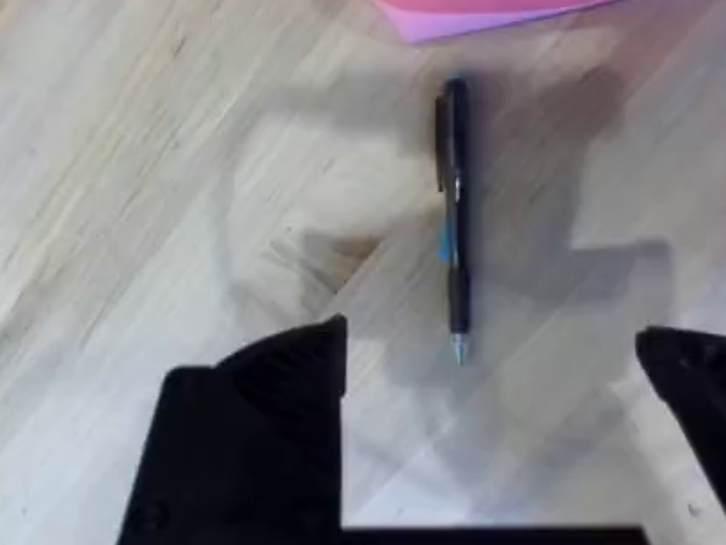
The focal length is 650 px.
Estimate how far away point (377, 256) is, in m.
0.34
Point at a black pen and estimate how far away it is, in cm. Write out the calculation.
Pixel: (453, 219)
Edges: (452, 78), (452, 336)
Span in pixels = 336 - 78 = 258 px
Real span ≈ 12.9 cm
Distance from the camera = focal length * real span / span in pixels = 650 * 12.9 / 258 = 32.5 cm
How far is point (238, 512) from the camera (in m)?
0.11
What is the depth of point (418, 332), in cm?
34.8
